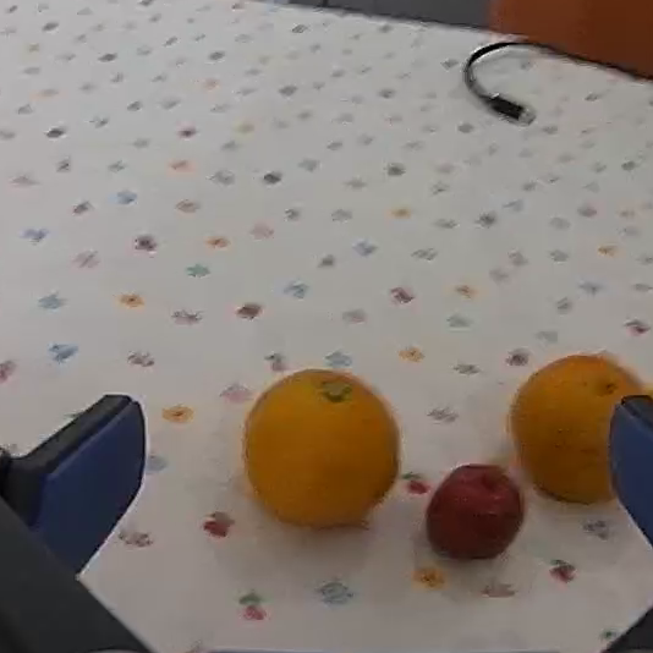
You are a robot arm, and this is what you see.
Query: With the gripper camera view in mind, would the small red fruit seen at (475, 512) be wider than 40 mm? Write 1 for yes and 0 for no.
Result: 0
Query: Centring the small red fruit seen at (475, 512) horizontally in the frame: does it need to travel right or left?
Result: left
